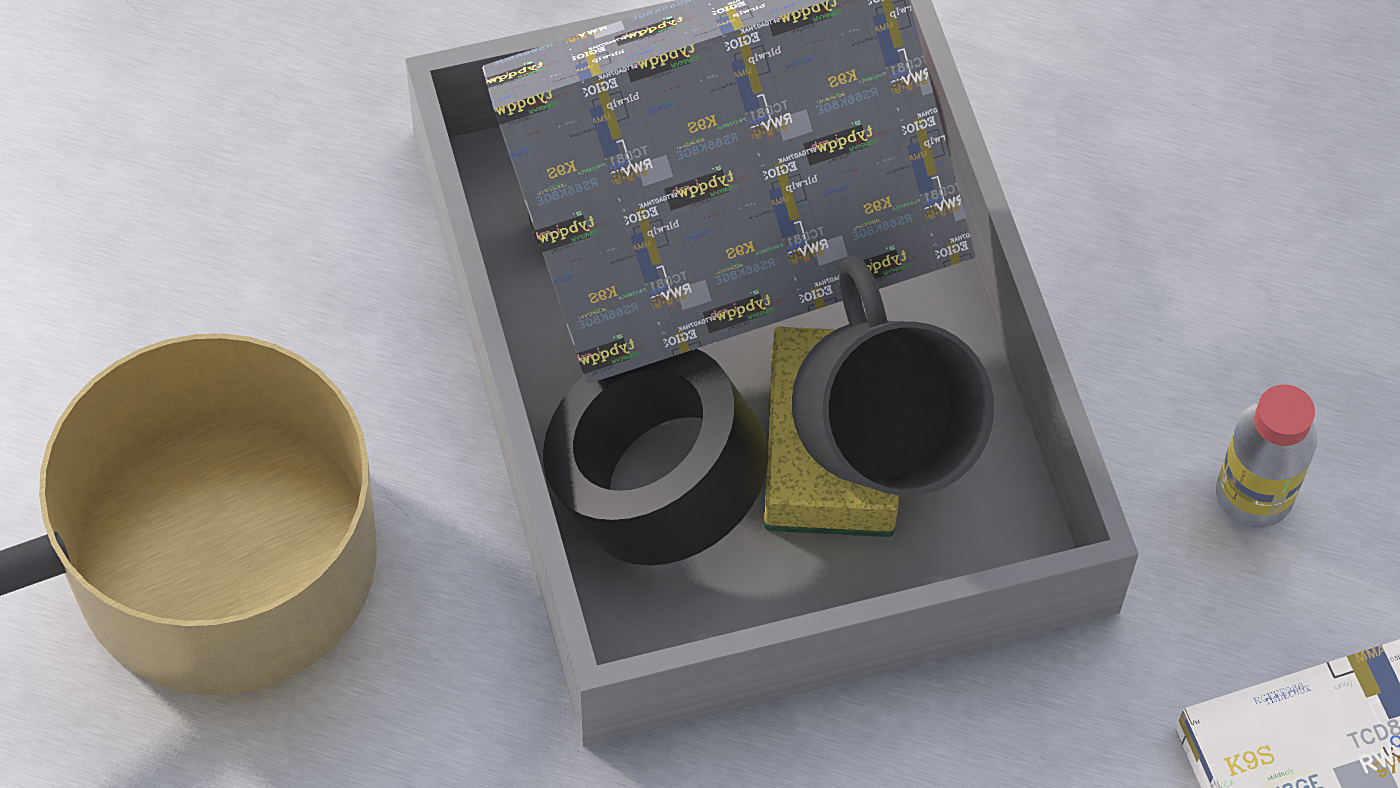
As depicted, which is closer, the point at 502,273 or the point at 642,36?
the point at 642,36

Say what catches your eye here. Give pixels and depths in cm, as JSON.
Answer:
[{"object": "bottle", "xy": [1268, 457], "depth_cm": 169.6}, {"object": "pot", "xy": [207, 513], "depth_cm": 174.8}]

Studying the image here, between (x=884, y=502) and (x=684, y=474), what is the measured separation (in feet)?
0.387

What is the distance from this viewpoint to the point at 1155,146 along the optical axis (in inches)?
73.87

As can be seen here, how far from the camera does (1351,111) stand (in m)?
1.890

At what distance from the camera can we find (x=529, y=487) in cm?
168.0

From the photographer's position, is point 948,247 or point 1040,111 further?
point 1040,111

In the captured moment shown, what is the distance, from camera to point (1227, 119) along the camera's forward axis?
6.188 ft

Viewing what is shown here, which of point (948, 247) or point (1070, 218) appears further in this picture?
point (1070, 218)

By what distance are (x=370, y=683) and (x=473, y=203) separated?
11.91 inches

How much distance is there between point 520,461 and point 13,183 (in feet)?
1.242

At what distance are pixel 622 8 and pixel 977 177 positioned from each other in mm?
269

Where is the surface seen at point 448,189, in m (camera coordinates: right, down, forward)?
(-0.139, -0.113, 1.766)

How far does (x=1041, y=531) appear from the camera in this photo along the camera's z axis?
1753mm

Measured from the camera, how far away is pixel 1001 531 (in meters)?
1.752

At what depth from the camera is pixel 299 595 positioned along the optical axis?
162.9cm

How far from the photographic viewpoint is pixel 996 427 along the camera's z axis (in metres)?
1.783

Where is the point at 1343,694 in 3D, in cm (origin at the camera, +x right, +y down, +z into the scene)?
(33.8, 15.8, 168.2)
